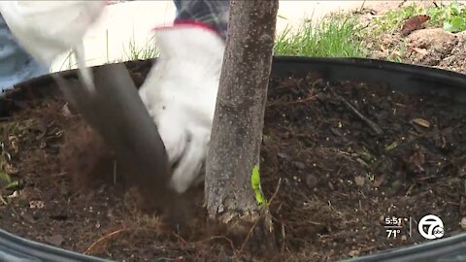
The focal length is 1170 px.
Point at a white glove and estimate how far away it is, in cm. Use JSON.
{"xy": [184, 96], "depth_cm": 133.0}
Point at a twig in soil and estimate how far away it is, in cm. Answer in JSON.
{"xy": [257, 220], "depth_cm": 120.4}
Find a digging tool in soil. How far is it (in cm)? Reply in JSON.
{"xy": [128, 134], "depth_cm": 124.2}
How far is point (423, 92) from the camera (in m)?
1.464
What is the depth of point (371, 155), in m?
1.395
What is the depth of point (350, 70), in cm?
150.4
